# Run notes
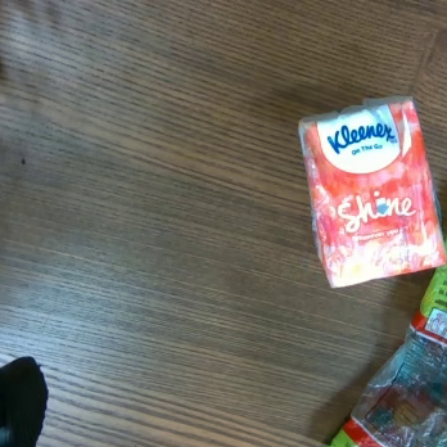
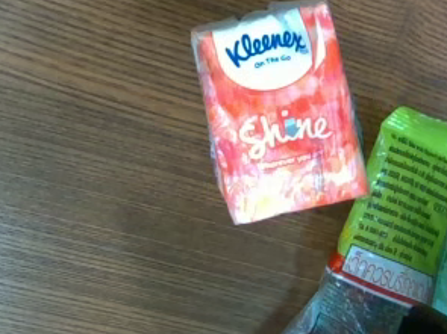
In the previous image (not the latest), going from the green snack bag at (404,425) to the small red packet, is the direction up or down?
up
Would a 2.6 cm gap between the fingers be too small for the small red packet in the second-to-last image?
Yes
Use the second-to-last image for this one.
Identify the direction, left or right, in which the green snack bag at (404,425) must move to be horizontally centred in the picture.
left
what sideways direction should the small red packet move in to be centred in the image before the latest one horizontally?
left
